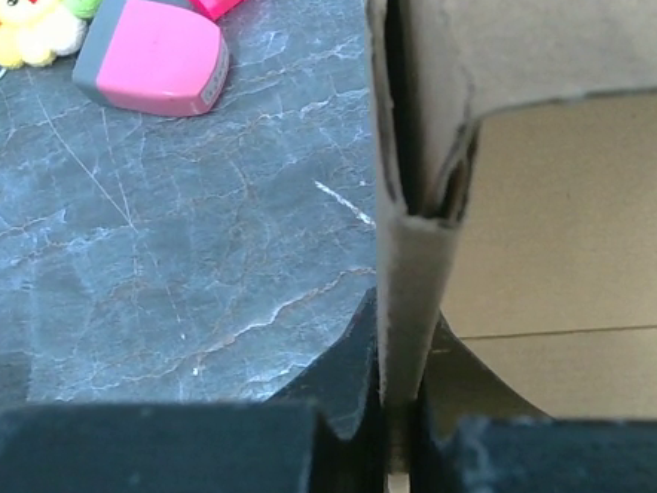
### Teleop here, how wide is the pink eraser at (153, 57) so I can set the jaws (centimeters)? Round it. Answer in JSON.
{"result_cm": 6}

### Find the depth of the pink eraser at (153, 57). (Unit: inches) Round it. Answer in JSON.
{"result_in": 9}

